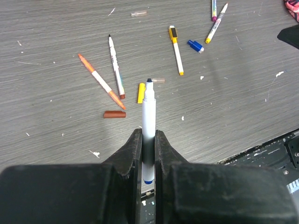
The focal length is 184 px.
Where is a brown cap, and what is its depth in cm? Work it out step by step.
Position in the image: (114, 114)
Edge pixels: (103, 114), (125, 114)
Size in pixels = 125 - 103 = 22 px
True size: about 4.2 cm
Depth = focal length * true size / size in pixels = 184 * 4.2 / 22 = 35.1 cm
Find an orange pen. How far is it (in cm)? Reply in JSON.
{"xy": [100, 80], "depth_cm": 35.0}
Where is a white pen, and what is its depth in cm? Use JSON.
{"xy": [148, 109], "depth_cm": 12.0}
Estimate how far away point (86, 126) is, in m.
0.340
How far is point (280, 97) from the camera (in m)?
0.472
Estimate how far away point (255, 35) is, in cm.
47.5
